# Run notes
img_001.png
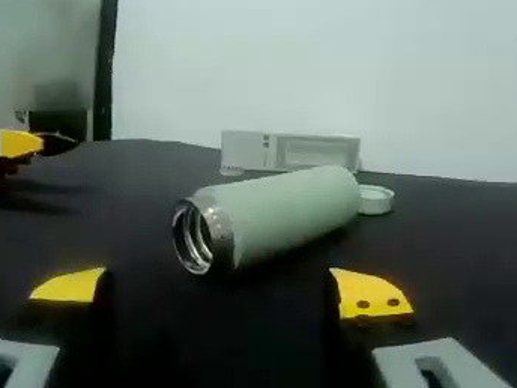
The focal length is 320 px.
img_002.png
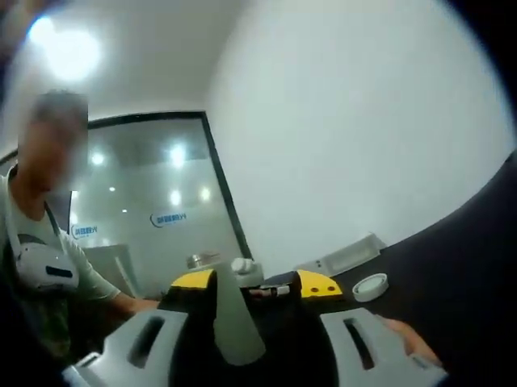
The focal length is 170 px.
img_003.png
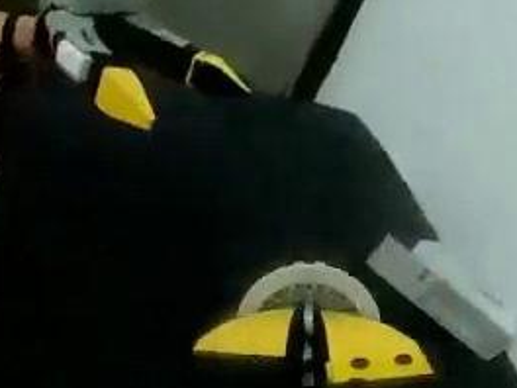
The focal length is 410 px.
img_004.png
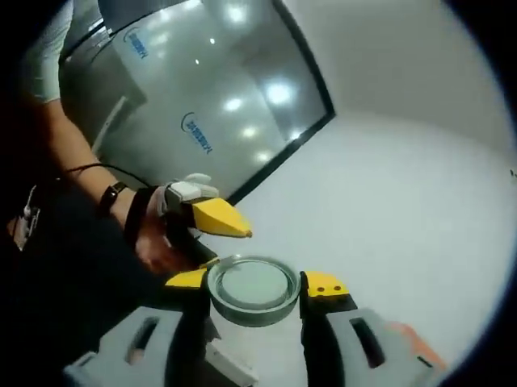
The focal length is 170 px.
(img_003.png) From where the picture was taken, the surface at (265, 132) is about 74.1 centimetres away.
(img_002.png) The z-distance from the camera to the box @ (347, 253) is 38.6 centimetres.
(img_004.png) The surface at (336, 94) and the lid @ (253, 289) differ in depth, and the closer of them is the lid @ (253, 289).
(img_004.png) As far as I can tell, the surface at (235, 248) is 78.5 centimetres from the camera.
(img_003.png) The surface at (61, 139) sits 53.0 centimetres from the camera.
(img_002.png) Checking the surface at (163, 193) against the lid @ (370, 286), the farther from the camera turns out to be the surface at (163, 193).
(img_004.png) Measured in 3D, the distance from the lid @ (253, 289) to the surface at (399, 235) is 63.6 centimetres.
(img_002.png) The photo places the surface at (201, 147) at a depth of 136.0 centimetres.
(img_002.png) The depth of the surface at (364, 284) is 20.7 centimetres.
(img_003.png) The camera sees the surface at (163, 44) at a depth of 32.4 centimetres.
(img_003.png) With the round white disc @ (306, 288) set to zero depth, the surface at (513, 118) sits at 44.1 centimetres.
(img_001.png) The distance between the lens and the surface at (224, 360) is 12.9 centimetres.
